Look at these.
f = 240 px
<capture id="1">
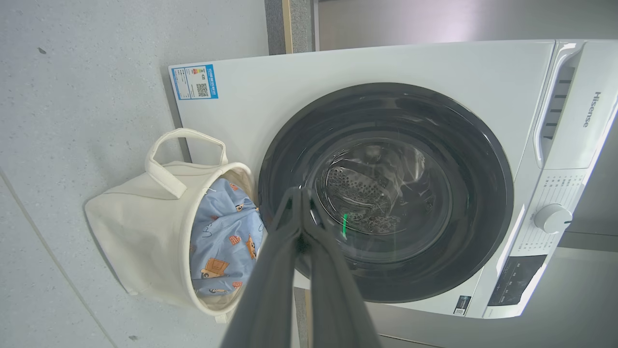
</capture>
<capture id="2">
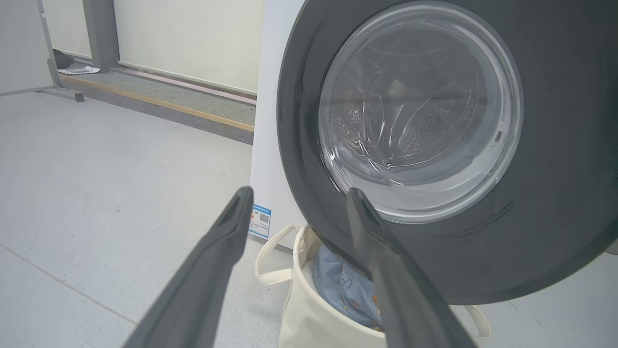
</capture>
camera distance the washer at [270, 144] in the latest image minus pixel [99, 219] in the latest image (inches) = -4
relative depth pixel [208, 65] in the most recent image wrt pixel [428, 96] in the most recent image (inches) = 43
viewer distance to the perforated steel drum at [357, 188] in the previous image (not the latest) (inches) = 21
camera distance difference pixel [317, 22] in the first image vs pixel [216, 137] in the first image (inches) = 21
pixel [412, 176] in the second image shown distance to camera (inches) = 20
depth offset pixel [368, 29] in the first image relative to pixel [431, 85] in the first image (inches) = 26
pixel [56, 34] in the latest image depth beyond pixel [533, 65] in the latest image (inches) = 48
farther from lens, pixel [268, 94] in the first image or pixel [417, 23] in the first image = pixel [417, 23] in the first image
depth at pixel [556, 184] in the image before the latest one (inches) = 16
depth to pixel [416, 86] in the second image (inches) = 17
